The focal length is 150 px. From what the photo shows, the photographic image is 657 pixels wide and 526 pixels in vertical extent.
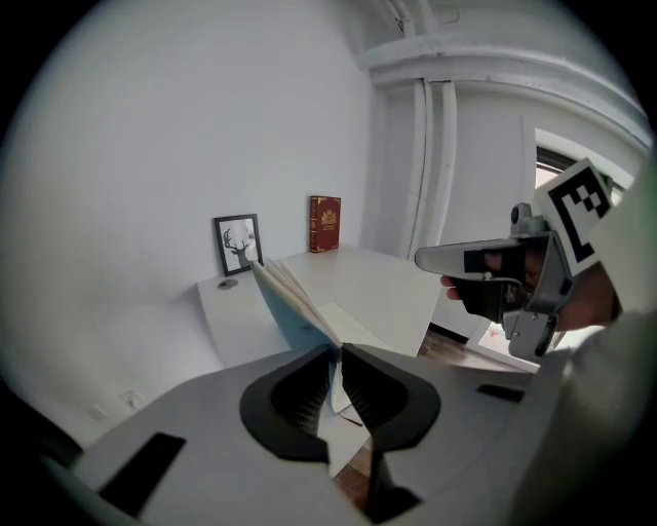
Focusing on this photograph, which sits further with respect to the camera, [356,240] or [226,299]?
[356,240]

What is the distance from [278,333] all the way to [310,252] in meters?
0.520

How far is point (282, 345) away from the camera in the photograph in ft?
0.843

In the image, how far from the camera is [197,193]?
14.00 inches

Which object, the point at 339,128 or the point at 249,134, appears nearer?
the point at 249,134

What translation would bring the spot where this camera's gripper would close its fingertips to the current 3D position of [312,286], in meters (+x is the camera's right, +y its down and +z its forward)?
(-0.063, 0.011, 0.355)

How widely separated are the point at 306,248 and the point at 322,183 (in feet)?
1.097

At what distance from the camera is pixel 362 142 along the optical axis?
2.724 feet

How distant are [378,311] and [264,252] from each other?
0.479 m

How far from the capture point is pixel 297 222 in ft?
2.208

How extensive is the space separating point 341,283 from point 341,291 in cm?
5.1

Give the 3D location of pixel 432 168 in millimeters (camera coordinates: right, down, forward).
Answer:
(637, -601, 772)

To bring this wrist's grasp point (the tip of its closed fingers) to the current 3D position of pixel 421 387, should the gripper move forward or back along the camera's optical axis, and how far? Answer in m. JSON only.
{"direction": "back", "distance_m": 0.062}

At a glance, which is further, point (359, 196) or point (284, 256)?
point (359, 196)

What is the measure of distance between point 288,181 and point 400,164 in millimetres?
933

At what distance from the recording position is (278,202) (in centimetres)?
57.8

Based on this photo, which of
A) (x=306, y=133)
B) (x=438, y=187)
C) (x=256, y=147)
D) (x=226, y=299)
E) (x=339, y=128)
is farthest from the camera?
(x=438, y=187)

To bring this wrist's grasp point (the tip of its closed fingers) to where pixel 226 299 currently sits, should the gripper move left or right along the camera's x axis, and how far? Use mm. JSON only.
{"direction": "left", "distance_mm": 289}

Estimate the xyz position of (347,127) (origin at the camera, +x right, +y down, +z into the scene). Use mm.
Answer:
(95, -777, 703)

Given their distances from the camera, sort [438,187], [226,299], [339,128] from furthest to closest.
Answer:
[438,187]
[339,128]
[226,299]

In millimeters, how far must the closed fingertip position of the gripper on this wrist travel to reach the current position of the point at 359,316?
248

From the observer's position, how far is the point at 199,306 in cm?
43.5

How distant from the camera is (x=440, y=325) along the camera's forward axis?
3.772 feet

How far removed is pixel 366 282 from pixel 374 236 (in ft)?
2.791

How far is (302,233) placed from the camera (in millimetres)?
714

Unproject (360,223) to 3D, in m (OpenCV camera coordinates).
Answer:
(0.213, -0.294, 1.057)

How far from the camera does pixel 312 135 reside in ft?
1.892
